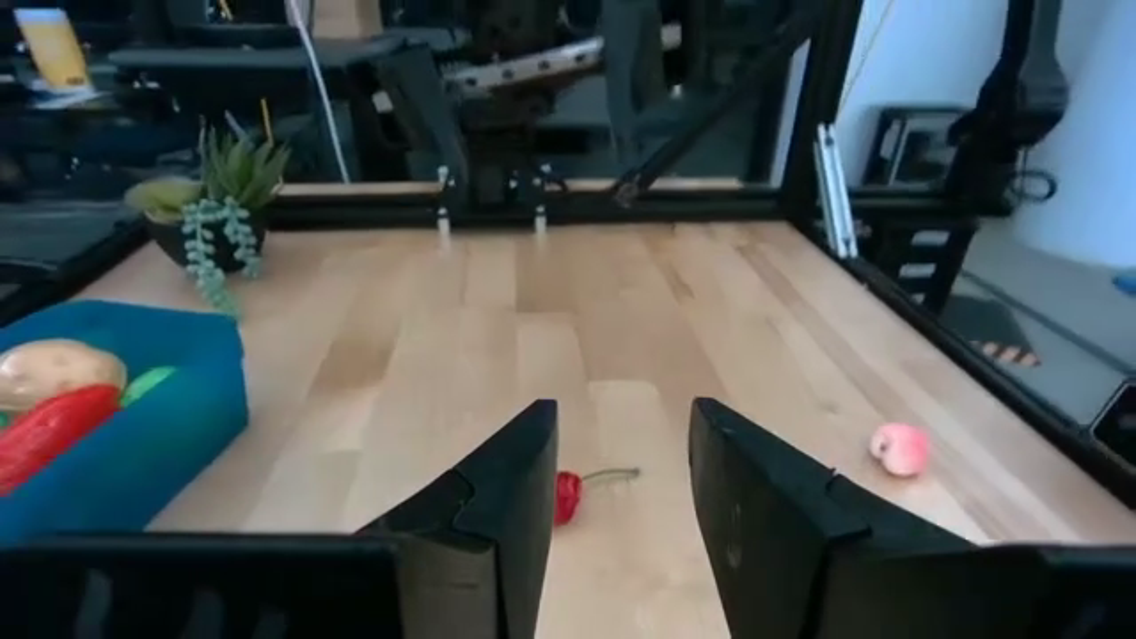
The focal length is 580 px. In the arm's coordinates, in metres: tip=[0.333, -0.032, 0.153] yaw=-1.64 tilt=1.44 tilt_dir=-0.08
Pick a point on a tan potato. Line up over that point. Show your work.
Tan potato: at (48, 366)
Spot straight below the gripper: below the picture
Error right in the picture ~ -0.269 m
Error up in the picture ~ 0.155 m
Picture right, in the arm's axes = (cos(yaw), sin(yaw)) = (cos(-1.64), sin(-1.64)) = (-0.069, -0.998)
Picture up, in the arm's axes = (-sin(yaw), cos(yaw)) = (0.998, -0.069)
Move = error right * picture right + error up * picture up = -0.269 * (-0.069, -0.998) + 0.155 * (0.998, -0.069) = (0.173, 0.258) m
Goal = tip + move = (0.333, -0.032) + (0.173, 0.258) = (0.506, 0.226) m
Distance to move = sqrt(0.173**2 + 0.258**2) = 0.311 m
Lined up to begin with (within 0.02 m)? 0.311 >= 0.02, so no
